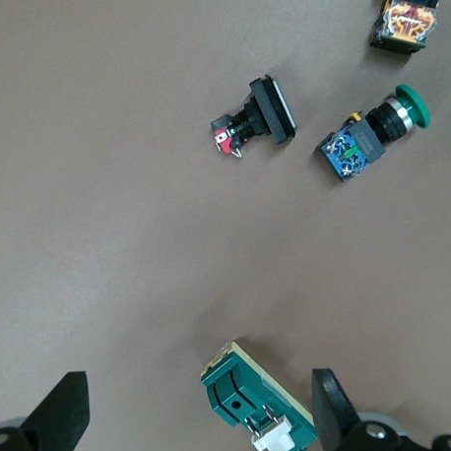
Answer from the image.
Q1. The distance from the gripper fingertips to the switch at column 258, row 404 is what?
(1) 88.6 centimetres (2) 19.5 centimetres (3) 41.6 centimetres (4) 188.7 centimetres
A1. 2

